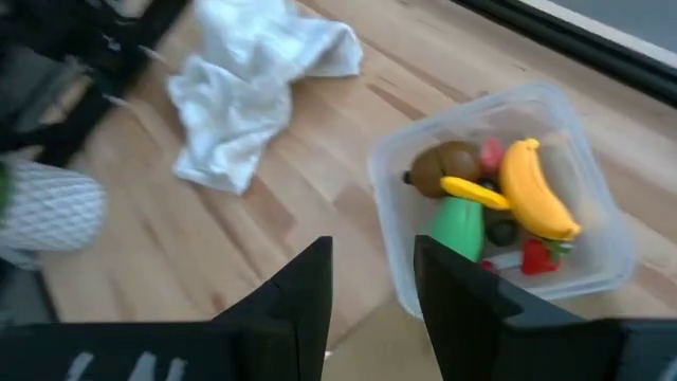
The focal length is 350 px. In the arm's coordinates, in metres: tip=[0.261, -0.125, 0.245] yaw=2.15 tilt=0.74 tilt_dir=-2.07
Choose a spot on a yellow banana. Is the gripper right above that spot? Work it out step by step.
Yellow banana: at (540, 210)
Where the gripper would land: (461, 276)
Offset right in the picture ≈ 0.073 m
Offset up in the picture ≈ 0.053 m
Picture right, in the arm's axes = (cos(yaw), sin(yaw)) = (cos(2.15), sin(2.15)) = (-0.547, 0.837)
Picture up, in the arm's axes = (-sin(yaw), cos(yaw)) = (-0.837, -0.547)
Move = offset right × picture right + offset up × picture up = 0.073 × (-0.547, 0.837) + 0.053 × (-0.837, -0.547) = (-0.084, 0.032) m
New position = tip + move = (0.261, -0.125) + (-0.084, 0.032) = (0.177, -0.093) m
Distance to move = √((-0.084)² + 0.032²) = 0.090 m
Lined up (within 0.02 m)? 0.090 ≥ 0.02, so no
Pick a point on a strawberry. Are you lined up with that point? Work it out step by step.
Strawberry: at (542, 262)
Where the gripper would land: (461, 276)
Offset right in the picture ≈ 0.070 m
Offset up in the picture ≈ 0.010 m
Picture right, in the arm's axes = (cos(yaw), sin(yaw)) = (cos(2.15), sin(2.15)) = (-0.547, 0.837)
Picture up, in the arm's axes = (-sin(yaw), cos(yaw)) = (-0.837, -0.547)
Move = offset right × picture right + offset up × picture up = 0.070 × (-0.547, 0.837) + 0.010 × (-0.837, -0.547) = (-0.047, 0.053) m
New position = tip + move = (0.261, -0.125) + (-0.047, 0.053) = (0.214, -0.072) m
Distance to move = √((-0.047)² + 0.053²) = 0.071 m
Lined up (within 0.02 m)? 0.071 ≥ 0.02, so no
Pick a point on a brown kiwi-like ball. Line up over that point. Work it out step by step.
Brown kiwi-like ball: at (450, 159)
Where the gripper would land: (461, 276)
Offset right in the picture ≈ 0.004 m
Offset up in the picture ≈ 0.104 m
Picture right, in the arm's axes = (cos(yaw), sin(yaw)) = (cos(2.15), sin(2.15)) = (-0.547, 0.837)
Picture up, in the arm's axes = (-sin(yaw), cos(yaw)) = (-0.837, -0.547)
Move = offset right × picture right + offset up × picture up = 0.004 × (-0.547, 0.837) + 0.104 × (-0.837, -0.547) = (-0.089, -0.054) m
New position = tip + move = (0.261, -0.125) + (-0.089, -0.054) = (0.172, -0.179) m
Distance to move = √((-0.089)² + (-0.054)²) = 0.104 m
Lined up before the move (within 0.02 m)? 0.104 ≥ 0.02, so no
